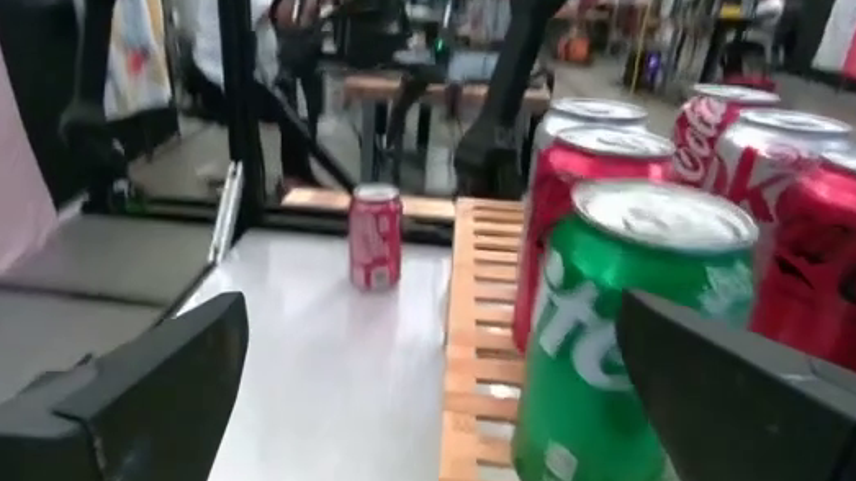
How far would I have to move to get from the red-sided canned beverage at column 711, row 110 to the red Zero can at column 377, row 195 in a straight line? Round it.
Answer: ~35 centimeters
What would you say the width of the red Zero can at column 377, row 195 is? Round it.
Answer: ~6 centimeters
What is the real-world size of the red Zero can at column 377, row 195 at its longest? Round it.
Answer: ~13 centimeters
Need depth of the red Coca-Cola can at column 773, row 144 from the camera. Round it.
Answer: ~29 centimeters
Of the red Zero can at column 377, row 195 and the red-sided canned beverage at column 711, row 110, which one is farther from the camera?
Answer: the red Zero can
